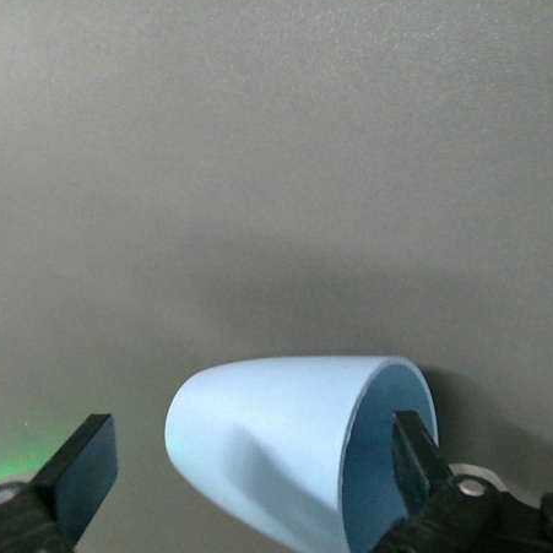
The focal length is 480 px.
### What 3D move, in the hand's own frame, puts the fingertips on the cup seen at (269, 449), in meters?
right 0.005; down 0.001; back 0.003

